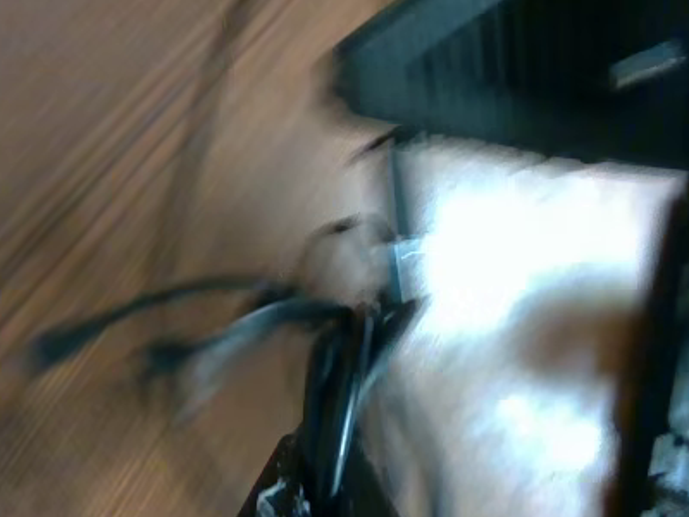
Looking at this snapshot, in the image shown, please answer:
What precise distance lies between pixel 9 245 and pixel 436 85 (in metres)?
0.205

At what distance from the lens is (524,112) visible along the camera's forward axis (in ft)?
0.388

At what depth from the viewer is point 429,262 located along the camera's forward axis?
0.322m

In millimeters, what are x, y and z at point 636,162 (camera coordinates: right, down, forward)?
(63, -21, 122)

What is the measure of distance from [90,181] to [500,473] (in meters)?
0.258

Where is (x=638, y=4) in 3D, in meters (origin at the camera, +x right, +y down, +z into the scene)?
(0.060, -0.052, 0.116)

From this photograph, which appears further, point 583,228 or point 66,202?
point 583,228

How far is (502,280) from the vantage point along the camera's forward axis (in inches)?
13.43

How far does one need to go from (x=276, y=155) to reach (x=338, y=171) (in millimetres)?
36

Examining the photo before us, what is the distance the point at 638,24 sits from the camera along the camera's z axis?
11.7cm

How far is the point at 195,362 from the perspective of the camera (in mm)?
253

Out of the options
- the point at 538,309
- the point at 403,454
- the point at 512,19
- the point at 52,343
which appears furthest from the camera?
the point at 538,309

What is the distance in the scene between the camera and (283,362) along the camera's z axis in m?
0.270

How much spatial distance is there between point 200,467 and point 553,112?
20.4 centimetres

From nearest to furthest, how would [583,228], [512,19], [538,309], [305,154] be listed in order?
[512,19], [305,154], [538,309], [583,228]

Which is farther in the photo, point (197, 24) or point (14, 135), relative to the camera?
point (197, 24)

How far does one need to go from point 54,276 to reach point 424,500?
0.206m

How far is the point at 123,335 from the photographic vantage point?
24.4 centimetres

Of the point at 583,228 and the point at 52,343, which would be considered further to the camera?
the point at 583,228

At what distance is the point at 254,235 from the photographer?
28.2cm

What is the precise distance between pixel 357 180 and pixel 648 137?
8.09 inches

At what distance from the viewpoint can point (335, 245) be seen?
0.300 metres

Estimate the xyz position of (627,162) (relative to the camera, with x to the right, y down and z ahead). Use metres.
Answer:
(0.062, -0.021, 0.122)
